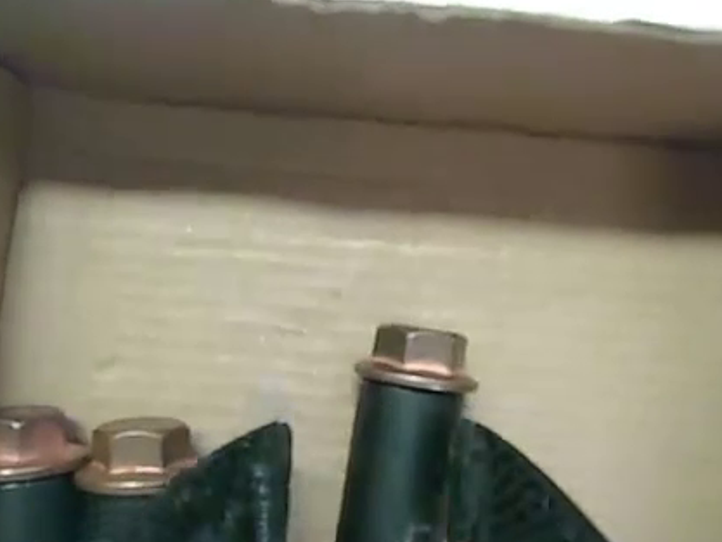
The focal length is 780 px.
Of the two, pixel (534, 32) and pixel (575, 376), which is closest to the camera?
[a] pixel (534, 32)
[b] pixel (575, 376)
a
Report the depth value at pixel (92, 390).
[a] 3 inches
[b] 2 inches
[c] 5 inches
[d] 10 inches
c
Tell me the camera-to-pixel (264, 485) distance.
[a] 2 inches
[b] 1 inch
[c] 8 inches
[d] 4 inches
d
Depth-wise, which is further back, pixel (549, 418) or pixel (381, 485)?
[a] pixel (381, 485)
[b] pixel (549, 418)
b
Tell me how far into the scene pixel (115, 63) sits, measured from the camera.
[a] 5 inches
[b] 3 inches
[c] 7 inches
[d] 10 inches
a
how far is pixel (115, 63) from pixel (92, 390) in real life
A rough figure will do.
2 inches
